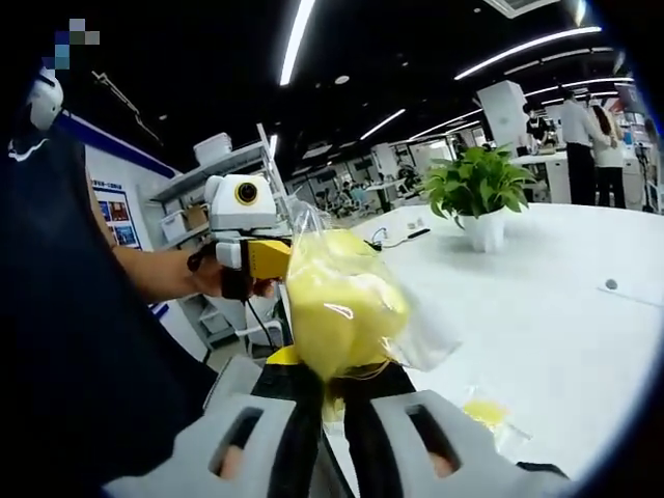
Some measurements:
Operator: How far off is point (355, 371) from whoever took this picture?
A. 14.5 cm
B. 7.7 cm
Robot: B. 7.7 cm
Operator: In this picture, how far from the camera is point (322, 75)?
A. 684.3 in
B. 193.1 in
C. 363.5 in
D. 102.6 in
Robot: D. 102.6 in
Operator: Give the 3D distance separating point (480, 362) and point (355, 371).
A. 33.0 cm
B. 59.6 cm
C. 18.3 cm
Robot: A. 33.0 cm
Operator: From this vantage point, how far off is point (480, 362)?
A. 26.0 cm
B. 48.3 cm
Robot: A. 26.0 cm
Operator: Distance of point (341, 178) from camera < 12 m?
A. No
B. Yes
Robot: B. Yes
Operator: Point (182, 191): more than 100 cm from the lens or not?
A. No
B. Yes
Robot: B. Yes
